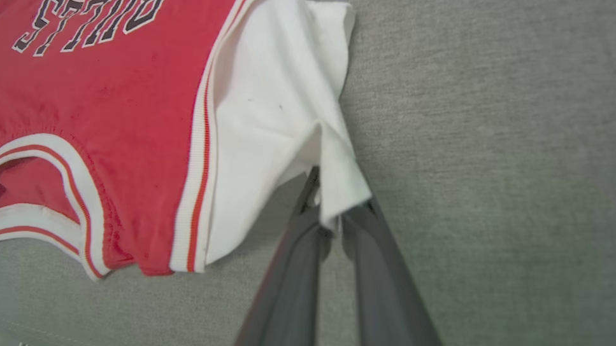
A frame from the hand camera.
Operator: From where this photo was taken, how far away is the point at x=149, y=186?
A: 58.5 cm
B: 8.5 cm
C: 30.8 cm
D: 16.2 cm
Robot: D
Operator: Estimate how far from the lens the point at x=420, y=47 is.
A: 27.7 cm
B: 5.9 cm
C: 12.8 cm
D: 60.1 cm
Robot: C
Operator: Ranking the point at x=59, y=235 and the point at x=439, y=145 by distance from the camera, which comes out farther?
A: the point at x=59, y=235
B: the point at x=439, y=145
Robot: A
